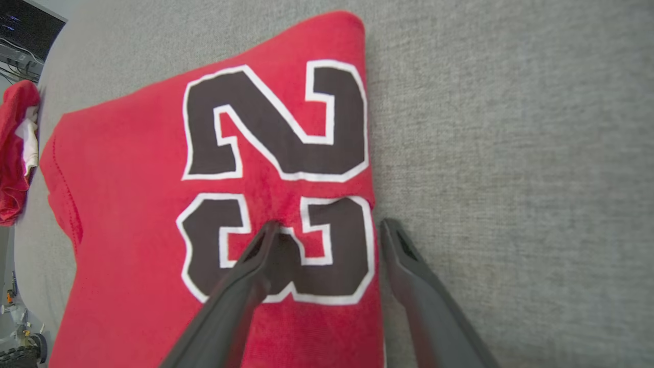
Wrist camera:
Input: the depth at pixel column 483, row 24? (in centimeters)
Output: 7.8 centimeters
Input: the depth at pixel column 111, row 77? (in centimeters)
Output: 19.5 centimeters
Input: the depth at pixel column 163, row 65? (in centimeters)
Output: 15.6 centimeters
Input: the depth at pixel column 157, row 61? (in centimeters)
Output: 16.1 centimeters
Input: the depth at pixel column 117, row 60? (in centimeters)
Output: 19.4 centimeters
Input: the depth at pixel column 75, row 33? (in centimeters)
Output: 27.9 centimeters
